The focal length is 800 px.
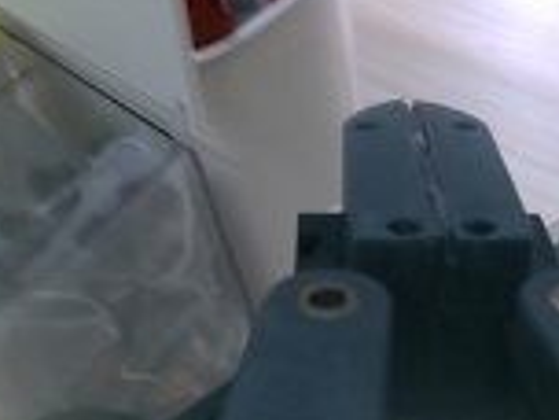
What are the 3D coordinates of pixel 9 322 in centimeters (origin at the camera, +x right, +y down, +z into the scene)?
(-6.7, 2.7, 21.0)

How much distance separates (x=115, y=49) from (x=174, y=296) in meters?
0.07

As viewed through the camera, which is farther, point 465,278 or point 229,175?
point 229,175

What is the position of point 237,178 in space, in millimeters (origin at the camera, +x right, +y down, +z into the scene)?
(-11, -9, 224)

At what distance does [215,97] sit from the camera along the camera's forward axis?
20.0 cm

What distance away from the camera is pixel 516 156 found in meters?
0.33

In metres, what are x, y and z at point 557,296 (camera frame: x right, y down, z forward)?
(0.026, 0.008, 0.073)

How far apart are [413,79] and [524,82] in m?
0.05

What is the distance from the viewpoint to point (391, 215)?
0.09 m

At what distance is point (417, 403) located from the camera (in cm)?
8.5

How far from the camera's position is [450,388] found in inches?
3.32

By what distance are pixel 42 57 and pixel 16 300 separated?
0.08 metres

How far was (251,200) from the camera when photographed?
234mm

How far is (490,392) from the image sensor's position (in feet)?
0.28

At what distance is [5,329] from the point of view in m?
0.21

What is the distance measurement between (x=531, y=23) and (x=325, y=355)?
1.177ft

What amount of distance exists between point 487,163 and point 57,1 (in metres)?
0.15

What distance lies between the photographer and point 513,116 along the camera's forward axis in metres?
0.35
